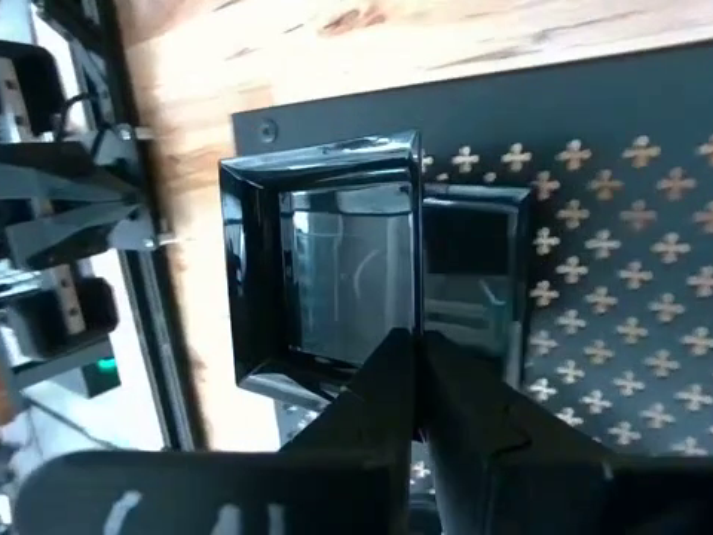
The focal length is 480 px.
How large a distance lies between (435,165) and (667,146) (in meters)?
0.065

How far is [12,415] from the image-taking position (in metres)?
1.319

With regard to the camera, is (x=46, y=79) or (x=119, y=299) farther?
(x=119, y=299)

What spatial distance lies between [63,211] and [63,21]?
1.032ft

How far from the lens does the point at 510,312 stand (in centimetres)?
14.4

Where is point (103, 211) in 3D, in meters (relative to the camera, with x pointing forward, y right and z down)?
(0.285, -0.146, -0.032)

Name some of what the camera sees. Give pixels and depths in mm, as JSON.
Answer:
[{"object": "square plate", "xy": [324, 260], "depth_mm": 136}]

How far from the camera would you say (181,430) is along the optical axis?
58.5cm

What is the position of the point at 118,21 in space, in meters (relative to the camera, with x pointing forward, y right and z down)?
(0.498, -0.241, -0.249)

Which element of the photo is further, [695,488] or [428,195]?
[428,195]

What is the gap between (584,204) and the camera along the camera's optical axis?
128 millimetres

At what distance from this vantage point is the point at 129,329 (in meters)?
0.614

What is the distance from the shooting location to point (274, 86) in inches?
15.02

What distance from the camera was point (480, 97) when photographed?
0.455 feet

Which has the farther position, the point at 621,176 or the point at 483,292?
the point at 483,292

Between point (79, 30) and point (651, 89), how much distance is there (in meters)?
0.555

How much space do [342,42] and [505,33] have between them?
0.386 ft

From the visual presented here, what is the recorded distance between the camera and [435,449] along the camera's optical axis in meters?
0.085
